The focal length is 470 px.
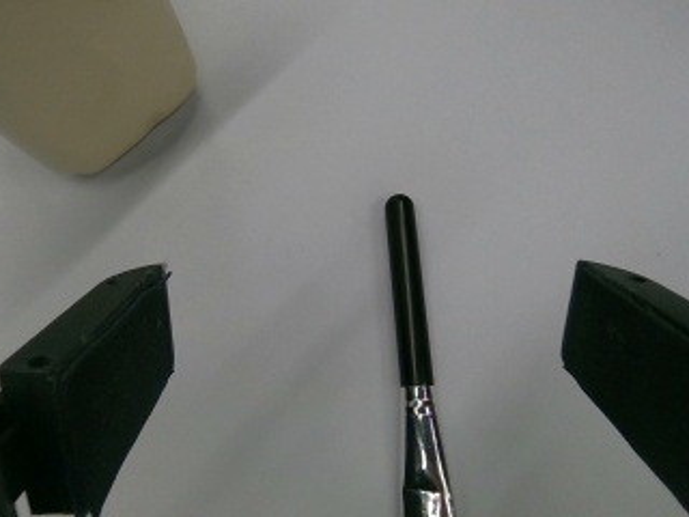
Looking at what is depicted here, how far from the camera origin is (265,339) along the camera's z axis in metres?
0.178

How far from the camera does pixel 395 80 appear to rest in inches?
8.41

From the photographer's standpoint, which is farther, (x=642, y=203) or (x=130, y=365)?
(x=642, y=203)

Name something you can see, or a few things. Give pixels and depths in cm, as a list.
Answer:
- slim black-handled paintbrush (412, 324): 17.0 cm

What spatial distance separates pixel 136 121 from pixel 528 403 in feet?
0.619

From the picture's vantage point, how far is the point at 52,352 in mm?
62

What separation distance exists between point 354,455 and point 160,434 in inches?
2.81

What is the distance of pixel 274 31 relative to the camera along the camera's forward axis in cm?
22.5

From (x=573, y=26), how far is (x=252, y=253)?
180 mm

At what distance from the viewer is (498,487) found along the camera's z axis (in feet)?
0.525

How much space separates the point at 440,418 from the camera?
0.167 m

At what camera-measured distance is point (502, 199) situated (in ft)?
0.635

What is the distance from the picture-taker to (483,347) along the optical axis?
0.574 feet

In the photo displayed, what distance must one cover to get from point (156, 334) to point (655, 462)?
89mm

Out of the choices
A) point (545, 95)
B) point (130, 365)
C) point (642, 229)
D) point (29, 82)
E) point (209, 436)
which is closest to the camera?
point (130, 365)

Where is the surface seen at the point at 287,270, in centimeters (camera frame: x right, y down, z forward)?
(-2.3, 0.5, 18.7)

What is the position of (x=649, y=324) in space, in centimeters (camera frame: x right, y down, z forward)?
(4.9, 1.1, 7.8)

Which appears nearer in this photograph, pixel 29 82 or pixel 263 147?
pixel 29 82
